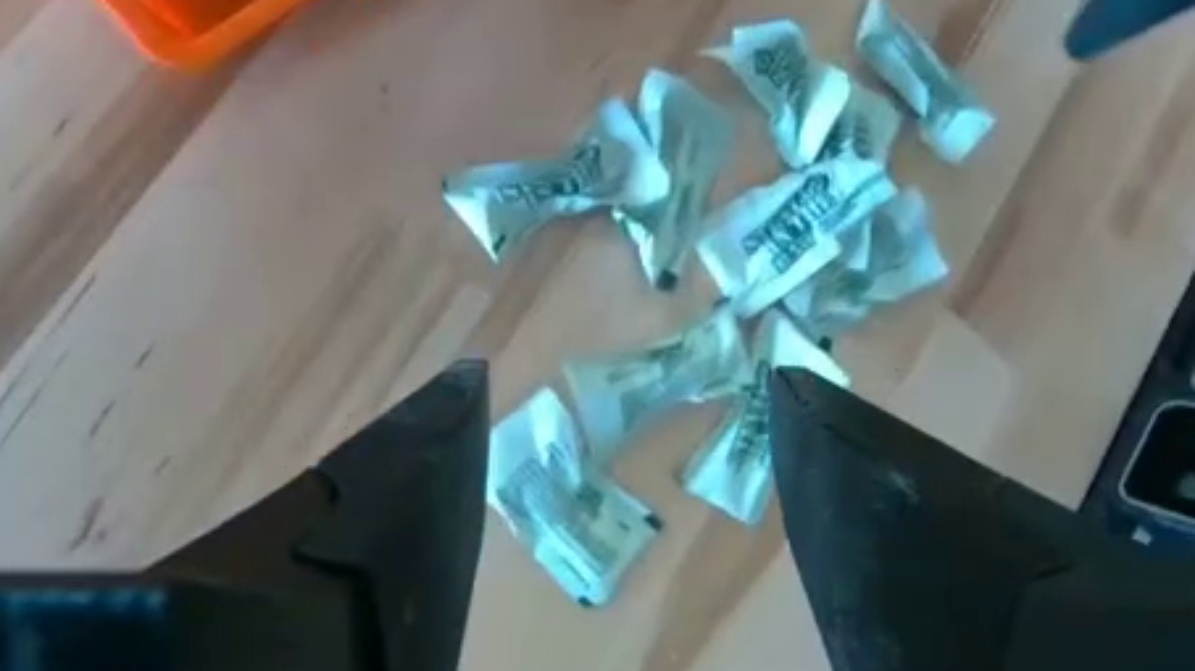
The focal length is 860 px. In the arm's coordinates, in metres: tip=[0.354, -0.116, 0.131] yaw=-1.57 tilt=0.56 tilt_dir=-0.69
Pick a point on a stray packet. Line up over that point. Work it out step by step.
Stray packet: pixel (577, 519)
Spot straight below the gripper: (426, 367)
Offset right in the image: about 0.042 m
Offset up in the image: about -0.043 m
Image right, in the arm's axes = (cos(yaw), sin(yaw)) = (cos(-1.57), sin(-1.57)) = (0.001, -1.000)
Image up, in the arm's axes = (-sin(yaw), cos(yaw)) = (1.000, 0.001)
Move = offset right * image right + offset up * image up = 0.042 * (0.001, -1.000) + (-0.043) * (1.000, 0.001) = (-0.043, -0.042) m
Target = tip + move = (0.354, -0.116) + (-0.043, -0.042) = (0.311, -0.158) m
Length of the move = sqrt((-0.043)^2 + (-0.042)^2) = 0.060 m
Lined up before the move (within 0.02 m)? 0.060 >= 0.02, so no
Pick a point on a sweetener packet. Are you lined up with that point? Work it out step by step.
Sweetener packet: pixel (509, 198)
Spot straight below the gripper: (426, 367)
Offset right in the image: about 0.021 m
Offset up in the image: about 0.046 m
Image right, in the arm's axes = (cos(yaw), sin(yaw)) = (cos(-1.57), sin(-1.57)) = (0.001, -1.000)
Image up, in the arm's axes = (-sin(yaw), cos(yaw)) = (1.000, 0.001)
Move = offset right * image right + offset up * image up = 0.021 * (0.001, -1.000) + 0.046 * (1.000, 0.001) = (0.046, -0.021) m
Target = tip + move = (0.354, -0.116) + (0.046, -0.021) = (0.400, -0.137) m
Length of the move = sqrt(0.046^2 + (-0.021)^2) = 0.051 m
Lined up (within 0.02 m)? 0.051 >= 0.02, so no
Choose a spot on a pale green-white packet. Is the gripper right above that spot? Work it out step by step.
Pale green-white packet: pixel (690, 127)
Spot straight below the gripper: (426, 367)
Offset right in the image: about 0.077 m
Offset up in the image: about 0.069 m
Image right, in the arm's axes = (cos(yaw), sin(yaw)) = (cos(-1.57), sin(-1.57)) = (0.001, -1.000)
Image up, in the arm's axes = (-sin(yaw), cos(yaw)) = (1.000, 0.001)
Move = offset right * image right + offset up * image up = 0.077 * (0.001, -1.000) + 0.069 * (1.000, 0.001) = (0.069, -0.077) m
Target = tip + move = (0.354, -0.116) + (0.069, -0.077) = (0.423, -0.193) m
Length of the move = sqrt(0.069^2 + (-0.077)^2) = 0.103 m
Lined up (within 0.02 m)? 0.103 >= 0.02, so no
